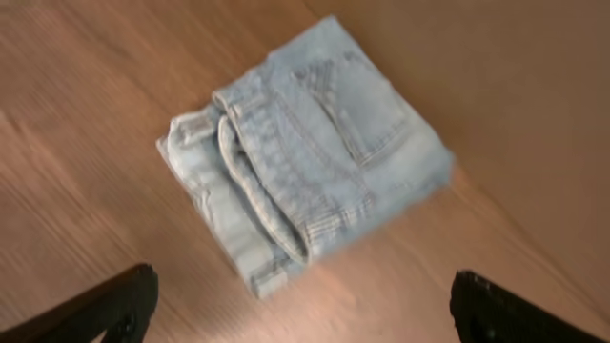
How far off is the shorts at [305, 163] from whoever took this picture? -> The shorts at [305, 163] sits about 0.319 m away.
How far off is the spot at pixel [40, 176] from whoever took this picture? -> The spot at pixel [40, 176] sits about 0.278 m away.
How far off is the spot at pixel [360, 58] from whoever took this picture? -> The spot at pixel [360, 58] sits about 0.402 m away.
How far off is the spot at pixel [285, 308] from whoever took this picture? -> The spot at pixel [285, 308] sits about 0.307 m away.
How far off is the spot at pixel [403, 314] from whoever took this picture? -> The spot at pixel [403, 314] sits about 0.345 m away.
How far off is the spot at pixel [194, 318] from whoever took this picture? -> The spot at pixel [194, 318] sits about 0.279 m away.
